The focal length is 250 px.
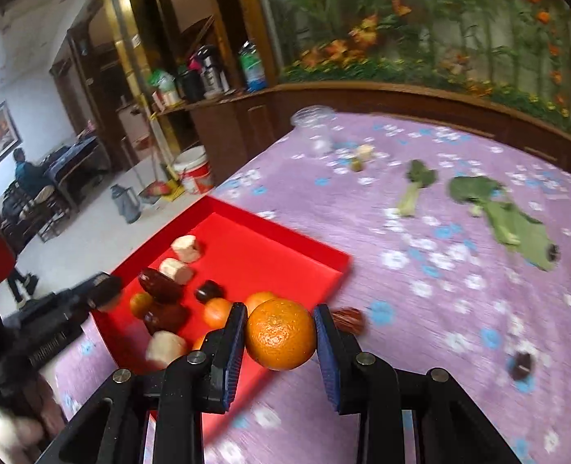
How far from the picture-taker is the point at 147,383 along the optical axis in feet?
0.199

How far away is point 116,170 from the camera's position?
3155 millimetres

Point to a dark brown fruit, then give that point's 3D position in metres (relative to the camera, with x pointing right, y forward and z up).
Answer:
(348, 319), at (0.054, 0.202, -0.075)

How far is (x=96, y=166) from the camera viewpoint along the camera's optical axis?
305.0 centimetres

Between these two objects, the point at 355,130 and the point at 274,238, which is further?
the point at 355,130

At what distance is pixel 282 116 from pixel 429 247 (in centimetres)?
137.5

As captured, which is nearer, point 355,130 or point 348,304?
point 348,304

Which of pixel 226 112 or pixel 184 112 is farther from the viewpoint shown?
pixel 184 112

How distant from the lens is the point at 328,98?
1.205m

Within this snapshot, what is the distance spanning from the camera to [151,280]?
9.22 inches

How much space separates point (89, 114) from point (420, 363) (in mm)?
4691

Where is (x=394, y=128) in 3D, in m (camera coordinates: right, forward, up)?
(0.264, 0.533, 0.253)

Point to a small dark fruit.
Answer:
(523, 365)

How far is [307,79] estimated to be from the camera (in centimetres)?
122.3

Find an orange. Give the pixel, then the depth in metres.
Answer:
(281, 333), 0.095 metres

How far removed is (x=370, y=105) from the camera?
1116 millimetres

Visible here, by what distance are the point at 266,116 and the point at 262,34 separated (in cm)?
53.2

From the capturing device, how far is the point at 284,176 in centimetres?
44.1

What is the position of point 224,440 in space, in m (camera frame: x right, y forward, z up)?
(-0.050, 0.152, -0.173)

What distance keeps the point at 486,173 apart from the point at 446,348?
36.7 centimetres
